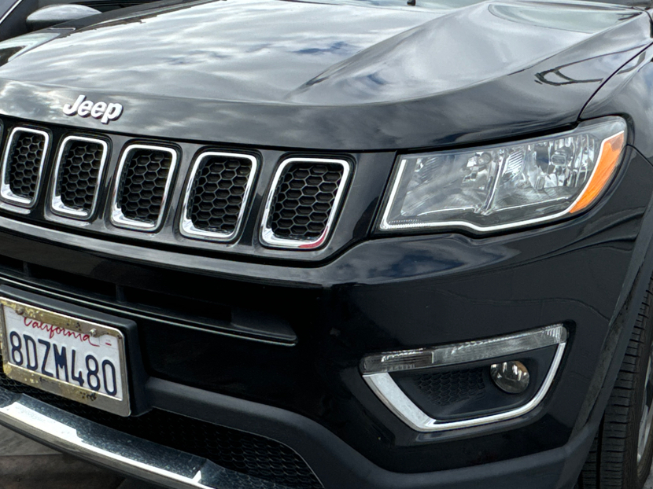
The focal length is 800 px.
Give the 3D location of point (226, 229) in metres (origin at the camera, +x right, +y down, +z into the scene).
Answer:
(-0.18, -0.03, 1.44)

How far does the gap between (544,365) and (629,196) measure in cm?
37

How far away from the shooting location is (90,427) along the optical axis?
68.5 inches

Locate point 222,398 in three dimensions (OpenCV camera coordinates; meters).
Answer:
(-0.19, 0.28, 1.48)

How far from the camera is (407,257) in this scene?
136 centimetres

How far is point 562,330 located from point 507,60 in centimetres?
55

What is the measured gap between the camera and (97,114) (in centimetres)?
159

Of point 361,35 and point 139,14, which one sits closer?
point 361,35

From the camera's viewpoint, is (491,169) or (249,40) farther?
(249,40)

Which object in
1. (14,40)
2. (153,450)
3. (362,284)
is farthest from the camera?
(14,40)

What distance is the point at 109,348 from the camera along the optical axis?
5.13 feet

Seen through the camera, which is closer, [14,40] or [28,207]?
[28,207]

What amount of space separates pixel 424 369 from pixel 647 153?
661 mm

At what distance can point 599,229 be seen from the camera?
4.80 ft

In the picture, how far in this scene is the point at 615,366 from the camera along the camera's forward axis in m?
1.59

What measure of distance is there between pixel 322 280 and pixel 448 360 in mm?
268

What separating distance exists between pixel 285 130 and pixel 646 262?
82 centimetres

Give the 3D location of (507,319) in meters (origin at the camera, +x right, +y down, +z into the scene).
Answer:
(0.32, 0.13, 1.40)

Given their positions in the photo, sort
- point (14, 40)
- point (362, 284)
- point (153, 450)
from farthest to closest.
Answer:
point (14, 40), point (153, 450), point (362, 284)

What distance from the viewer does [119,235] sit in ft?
5.01

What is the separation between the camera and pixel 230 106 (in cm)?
147

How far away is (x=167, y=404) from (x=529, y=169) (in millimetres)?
805

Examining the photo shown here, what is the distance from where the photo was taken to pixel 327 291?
4.45 feet
